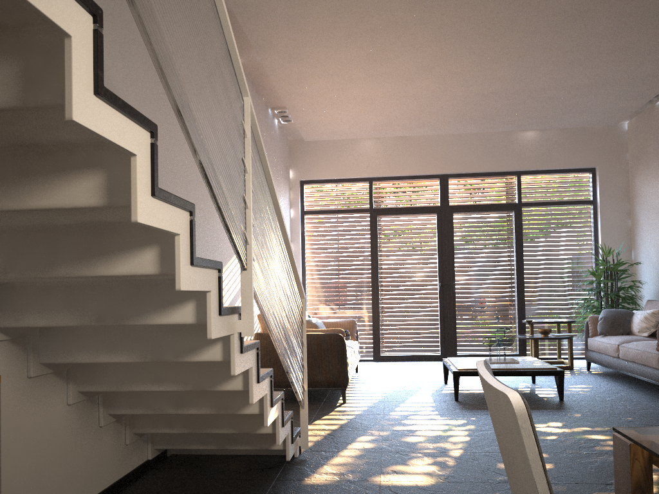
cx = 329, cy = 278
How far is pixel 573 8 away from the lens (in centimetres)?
479

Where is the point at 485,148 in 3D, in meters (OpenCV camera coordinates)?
(2.40, -2.00, 8.76)

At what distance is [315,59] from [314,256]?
12.9 ft

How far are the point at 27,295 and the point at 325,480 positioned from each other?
191 cm

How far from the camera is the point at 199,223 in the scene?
182 inches

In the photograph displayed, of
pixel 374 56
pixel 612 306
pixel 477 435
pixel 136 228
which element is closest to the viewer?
pixel 136 228

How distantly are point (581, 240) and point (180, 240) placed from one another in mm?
8252

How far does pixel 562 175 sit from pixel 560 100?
1968mm

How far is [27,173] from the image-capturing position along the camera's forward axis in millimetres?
1523

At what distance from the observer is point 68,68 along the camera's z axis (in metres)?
1.15

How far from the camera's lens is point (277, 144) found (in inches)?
317

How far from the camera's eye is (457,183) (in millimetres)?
8960

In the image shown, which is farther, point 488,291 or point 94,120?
point 488,291

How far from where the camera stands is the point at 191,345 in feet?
7.78

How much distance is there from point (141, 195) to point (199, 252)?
10.5 ft

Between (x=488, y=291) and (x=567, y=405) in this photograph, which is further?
(x=488, y=291)

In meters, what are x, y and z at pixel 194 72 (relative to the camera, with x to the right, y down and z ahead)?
(-0.41, -0.62, 1.73)

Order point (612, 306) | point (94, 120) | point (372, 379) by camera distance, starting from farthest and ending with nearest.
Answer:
point (612, 306) → point (372, 379) → point (94, 120)

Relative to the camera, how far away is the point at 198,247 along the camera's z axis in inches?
181

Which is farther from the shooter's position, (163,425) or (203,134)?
(163,425)

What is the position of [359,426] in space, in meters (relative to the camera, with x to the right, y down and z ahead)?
(0.24, 1.19, 4.56)

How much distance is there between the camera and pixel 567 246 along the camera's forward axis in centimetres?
876

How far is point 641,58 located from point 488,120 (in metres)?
2.24
